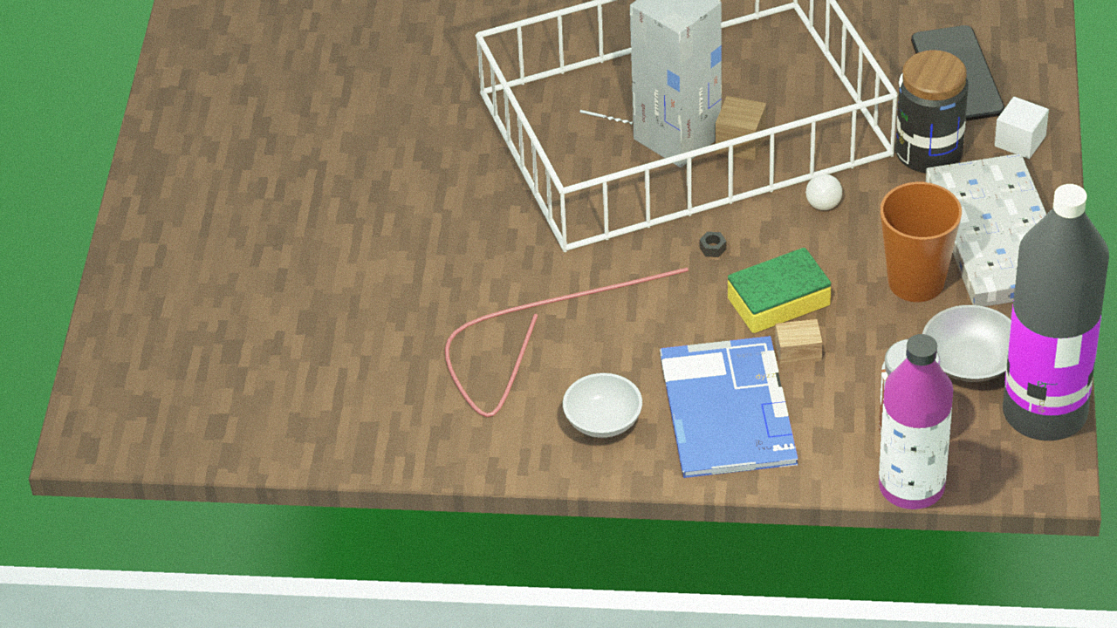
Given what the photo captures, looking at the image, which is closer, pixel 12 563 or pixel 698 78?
pixel 698 78

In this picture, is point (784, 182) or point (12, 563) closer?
point (784, 182)

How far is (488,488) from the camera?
10.120ft

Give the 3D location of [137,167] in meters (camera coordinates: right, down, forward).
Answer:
(-0.479, -0.167, 3.431)

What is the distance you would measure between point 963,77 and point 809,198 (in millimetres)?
214

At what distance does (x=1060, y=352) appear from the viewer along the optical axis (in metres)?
3.001

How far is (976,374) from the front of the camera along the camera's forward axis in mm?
3160

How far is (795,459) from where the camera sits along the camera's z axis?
3.083m

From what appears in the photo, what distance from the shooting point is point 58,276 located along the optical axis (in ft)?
13.877

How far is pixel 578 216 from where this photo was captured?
334.9 centimetres

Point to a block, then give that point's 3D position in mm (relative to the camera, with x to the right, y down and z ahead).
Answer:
(798, 342), at (252, 30, 3168)

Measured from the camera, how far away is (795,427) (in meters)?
3.125

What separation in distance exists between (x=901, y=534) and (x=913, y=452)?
89.1 centimetres

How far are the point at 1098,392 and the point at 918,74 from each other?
2.818 ft

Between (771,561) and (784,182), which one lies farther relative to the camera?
(771,561)

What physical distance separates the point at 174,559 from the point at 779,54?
3.394ft

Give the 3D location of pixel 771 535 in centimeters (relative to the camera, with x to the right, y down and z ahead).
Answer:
(27.3, 28.3, 386.2)

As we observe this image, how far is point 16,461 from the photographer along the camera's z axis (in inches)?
157.36
